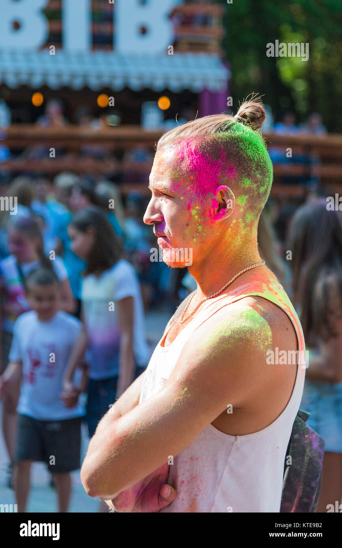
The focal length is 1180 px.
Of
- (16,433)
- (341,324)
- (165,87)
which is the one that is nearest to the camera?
(341,324)

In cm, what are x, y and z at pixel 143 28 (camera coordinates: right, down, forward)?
(-42, -370, 1772)

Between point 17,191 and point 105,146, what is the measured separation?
4287 millimetres

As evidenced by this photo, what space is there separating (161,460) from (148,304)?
1154 cm

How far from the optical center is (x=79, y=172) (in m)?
14.3

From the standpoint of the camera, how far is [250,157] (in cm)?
268

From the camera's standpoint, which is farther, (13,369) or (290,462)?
(13,369)

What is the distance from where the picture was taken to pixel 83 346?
272 inches

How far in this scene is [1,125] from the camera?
50.9 ft

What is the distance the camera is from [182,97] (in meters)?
20.1

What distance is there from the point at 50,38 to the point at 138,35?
1659 mm

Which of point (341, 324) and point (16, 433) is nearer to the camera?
point (341, 324)

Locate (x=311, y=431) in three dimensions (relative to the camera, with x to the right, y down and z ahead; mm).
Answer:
(381, 429, 3203)

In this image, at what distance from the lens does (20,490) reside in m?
6.59

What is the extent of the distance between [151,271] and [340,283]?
9.32 metres

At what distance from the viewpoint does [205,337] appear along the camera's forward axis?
2.44 meters

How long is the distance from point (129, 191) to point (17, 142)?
1.77 metres

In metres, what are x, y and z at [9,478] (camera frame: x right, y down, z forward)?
(-1.06, 1.34, 7.70)

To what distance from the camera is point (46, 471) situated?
26.8 ft

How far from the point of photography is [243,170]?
8.72ft

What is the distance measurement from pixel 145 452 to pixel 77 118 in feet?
57.7

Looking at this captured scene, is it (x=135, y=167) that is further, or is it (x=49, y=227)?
(x=135, y=167)

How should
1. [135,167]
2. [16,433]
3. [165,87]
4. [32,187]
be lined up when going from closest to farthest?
[16,433] < [32,187] < [135,167] < [165,87]
